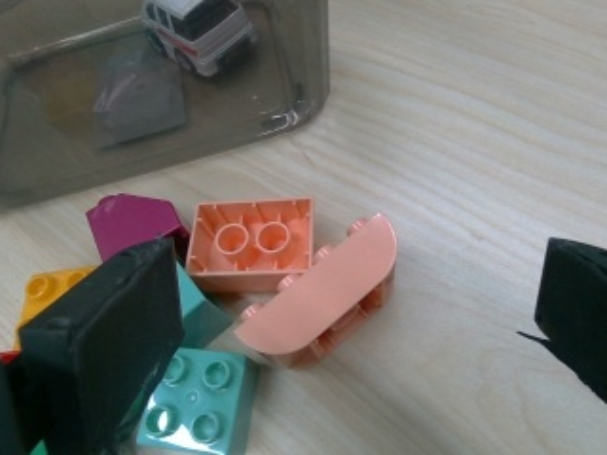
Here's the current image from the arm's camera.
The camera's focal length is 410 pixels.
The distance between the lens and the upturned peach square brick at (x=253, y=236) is 16.7 cm.
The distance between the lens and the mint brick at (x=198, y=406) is 13.4 cm.
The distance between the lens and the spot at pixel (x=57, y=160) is 20.7 cm.
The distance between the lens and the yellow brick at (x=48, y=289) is 16.2 cm.
